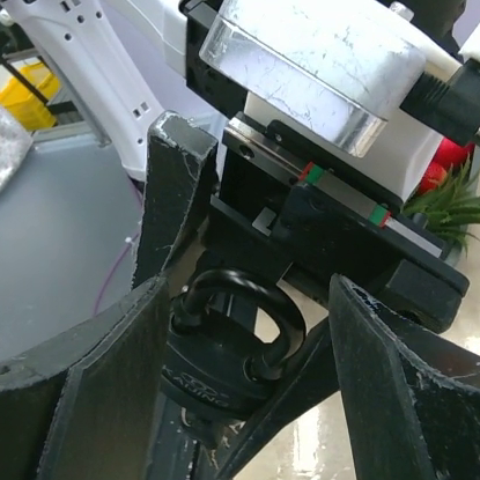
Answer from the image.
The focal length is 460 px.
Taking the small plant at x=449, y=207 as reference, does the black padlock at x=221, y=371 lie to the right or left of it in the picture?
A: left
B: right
A
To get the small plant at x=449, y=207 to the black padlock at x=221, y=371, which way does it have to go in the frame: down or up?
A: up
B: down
B
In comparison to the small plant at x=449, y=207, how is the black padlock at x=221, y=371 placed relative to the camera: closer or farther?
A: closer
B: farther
A
